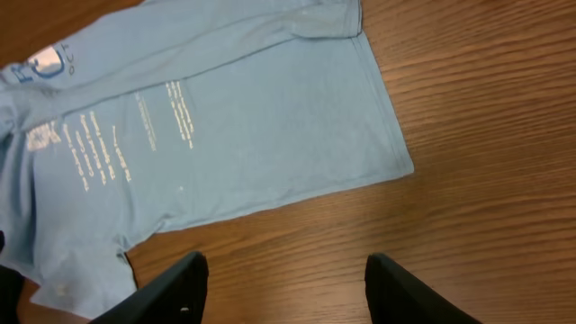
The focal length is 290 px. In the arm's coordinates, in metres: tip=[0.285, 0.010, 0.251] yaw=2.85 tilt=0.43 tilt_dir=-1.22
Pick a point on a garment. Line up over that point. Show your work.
Garment: at (199, 115)
Going straight down, the gripper lands at: (345, 171)
Offset right in the picture ~ -0.196 m
Offset up in the picture ~ 0.070 m
Picture right, in the arm's axes = (cos(yaw), sin(yaw)) = (cos(2.85), sin(2.85)) = (-0.958, 0.287)
Picture up, in the arm's axes = (-sin(yaw), cos(yaw)) = (-0.287, -0.958)
Move = offset right * picture right + offset up * picture up = -0.196 * (-0.958, 0.287) + 0.070 * (-0.287, -0.958) = (0.168, -0.123) m
New position = tip + move = (0.285, 0.010) + (0.168, -0.123) = (0.453, -0.113) m
Length of the move = sqrt(0.168**2 + (-0.123)**2) = 0.208 m
Lined up before the move (within 0.02 m)? 0.208 >= 0.02, so no
